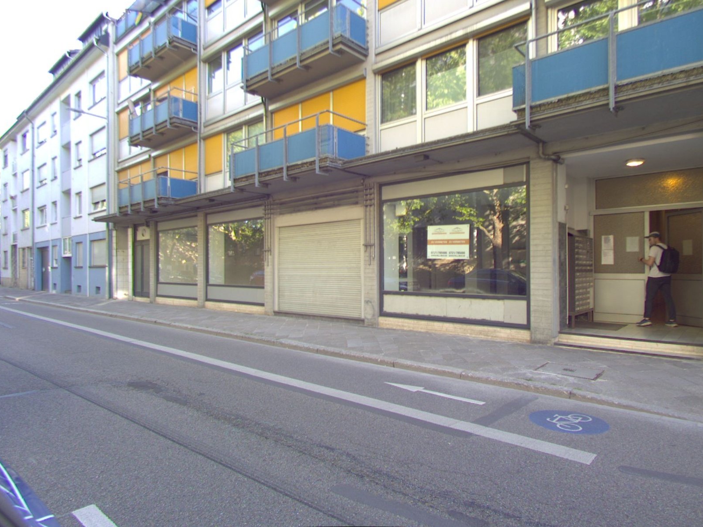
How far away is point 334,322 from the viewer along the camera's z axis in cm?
1139

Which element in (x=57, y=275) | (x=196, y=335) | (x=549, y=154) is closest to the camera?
(x=549, y=154)

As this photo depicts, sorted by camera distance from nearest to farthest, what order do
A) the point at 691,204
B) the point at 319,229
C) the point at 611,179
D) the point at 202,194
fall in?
the point at 691,204, the point at 611,179, the point at 319,229, the point at 202,194

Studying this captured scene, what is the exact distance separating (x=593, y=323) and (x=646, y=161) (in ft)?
10.6

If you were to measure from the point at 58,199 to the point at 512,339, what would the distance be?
96.5ft

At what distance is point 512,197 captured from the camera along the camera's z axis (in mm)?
9653

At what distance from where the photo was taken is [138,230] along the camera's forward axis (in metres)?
19.8

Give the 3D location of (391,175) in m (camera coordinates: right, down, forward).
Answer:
(0.92, -1.97, 10.08)

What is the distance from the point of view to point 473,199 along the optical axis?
9.87 metres

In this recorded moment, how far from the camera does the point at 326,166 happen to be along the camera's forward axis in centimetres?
966

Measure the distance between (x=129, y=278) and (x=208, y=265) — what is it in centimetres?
815

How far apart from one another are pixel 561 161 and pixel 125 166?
62.3 ft

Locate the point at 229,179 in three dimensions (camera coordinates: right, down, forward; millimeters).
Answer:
(-3376, -2240, 12125)

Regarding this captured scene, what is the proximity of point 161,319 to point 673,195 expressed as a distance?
1362cm

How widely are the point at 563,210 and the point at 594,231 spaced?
6.79 feet

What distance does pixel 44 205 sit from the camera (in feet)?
98.3

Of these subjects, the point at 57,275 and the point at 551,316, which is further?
the point at 57,275

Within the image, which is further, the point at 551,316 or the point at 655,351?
the point at 551,316

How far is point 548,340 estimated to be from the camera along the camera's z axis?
7.77 metres

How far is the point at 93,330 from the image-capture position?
1185 centimetres

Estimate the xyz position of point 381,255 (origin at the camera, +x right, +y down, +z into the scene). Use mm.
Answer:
(717, -175, 10341)

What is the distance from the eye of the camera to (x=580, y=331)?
7.88 metres

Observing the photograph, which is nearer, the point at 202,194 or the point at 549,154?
the point at 549,154
